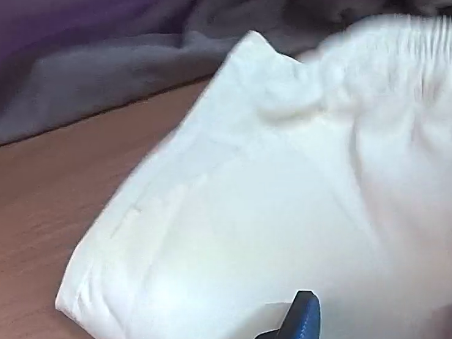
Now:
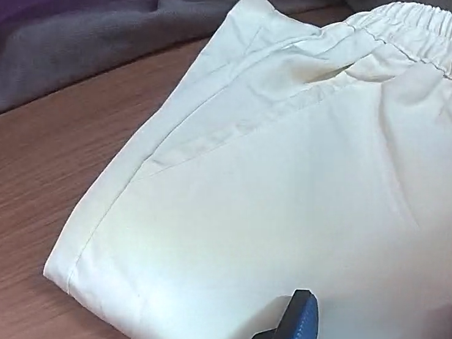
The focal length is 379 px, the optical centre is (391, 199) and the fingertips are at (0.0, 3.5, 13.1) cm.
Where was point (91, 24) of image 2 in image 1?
[120, 55]
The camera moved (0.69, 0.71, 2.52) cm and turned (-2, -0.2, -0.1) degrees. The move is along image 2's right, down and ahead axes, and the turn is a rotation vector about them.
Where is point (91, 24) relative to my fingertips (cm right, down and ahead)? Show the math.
Match in image 1: (120, 55)
Lens distortion: too large to triangulate
Depth ≈ 15.3 cm
Right of the camera ≈ -17.9 cm
Down from the camera ≈ -10.5 cm
From the fingertips = (right, down, depth) - fingertips = (-17.9, -10.5, 15.3) - (0.0, 3.5, 13.1) = (-17.9, -14.0, 2.2) cm
Would closing now pinch that exact spot? no
